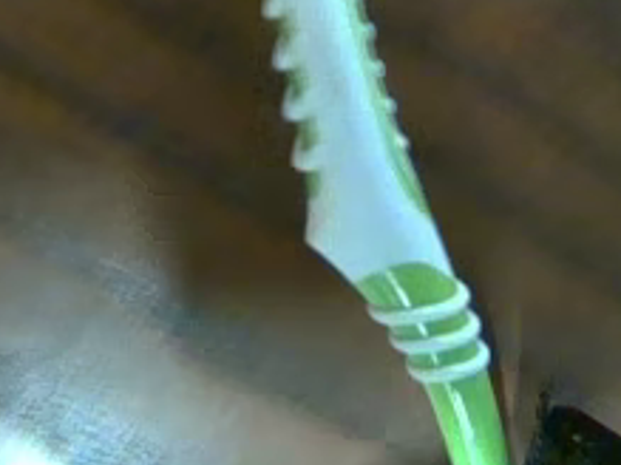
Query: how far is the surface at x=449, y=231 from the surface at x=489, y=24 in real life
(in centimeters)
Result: 2.2cm
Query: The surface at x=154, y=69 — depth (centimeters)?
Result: 8.8cm
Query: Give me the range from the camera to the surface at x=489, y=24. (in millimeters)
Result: 93mm
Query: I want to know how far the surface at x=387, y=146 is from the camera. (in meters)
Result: 0.092m
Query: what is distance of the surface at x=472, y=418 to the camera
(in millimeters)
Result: 103mm
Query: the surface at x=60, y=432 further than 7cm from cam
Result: yes
